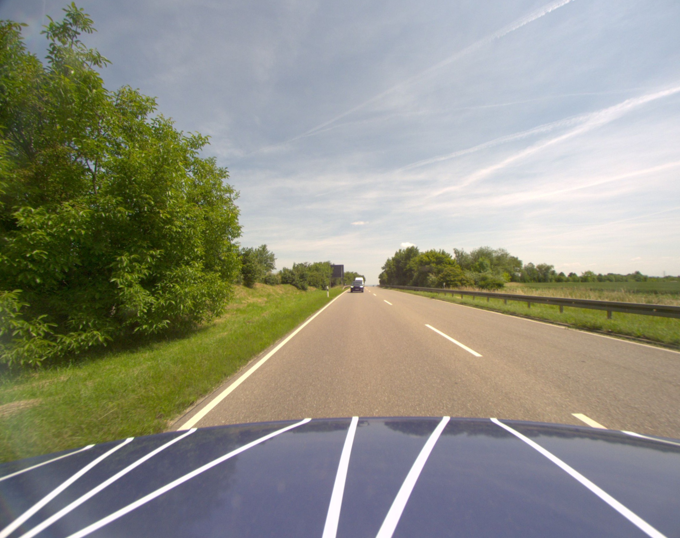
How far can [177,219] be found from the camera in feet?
23.1

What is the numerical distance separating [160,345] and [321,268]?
45.7 meters

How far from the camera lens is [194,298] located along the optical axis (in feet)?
23.2

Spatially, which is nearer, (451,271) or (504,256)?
(451,271)

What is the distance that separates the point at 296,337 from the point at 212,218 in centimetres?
420

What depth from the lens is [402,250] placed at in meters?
61.4

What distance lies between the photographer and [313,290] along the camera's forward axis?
41.6 m

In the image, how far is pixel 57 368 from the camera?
609cm

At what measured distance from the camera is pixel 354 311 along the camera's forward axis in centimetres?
1415

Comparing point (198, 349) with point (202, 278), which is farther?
point (202, 278)

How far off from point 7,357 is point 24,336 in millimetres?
695

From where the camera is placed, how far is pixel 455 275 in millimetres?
32447

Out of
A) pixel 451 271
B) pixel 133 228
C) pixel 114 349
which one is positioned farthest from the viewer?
pixel 451 271

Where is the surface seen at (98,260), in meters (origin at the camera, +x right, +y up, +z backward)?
(-5.30, 0.18, -6.33)

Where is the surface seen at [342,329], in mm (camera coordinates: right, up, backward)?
(125, -2071, -9089)

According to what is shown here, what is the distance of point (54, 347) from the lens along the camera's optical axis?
5.85m

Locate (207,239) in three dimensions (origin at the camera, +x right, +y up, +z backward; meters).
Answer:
(-3.85, 0.82, -8.23)

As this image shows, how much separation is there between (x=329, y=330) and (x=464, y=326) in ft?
15.3

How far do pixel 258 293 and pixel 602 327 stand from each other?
20.3 meters

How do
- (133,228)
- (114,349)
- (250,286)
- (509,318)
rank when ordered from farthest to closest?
(250,286) > (509,318) > (114,349) > (133,228)

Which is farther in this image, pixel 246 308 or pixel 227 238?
pixel 246 308

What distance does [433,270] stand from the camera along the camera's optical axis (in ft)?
121

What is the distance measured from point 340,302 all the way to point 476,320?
11686 mm
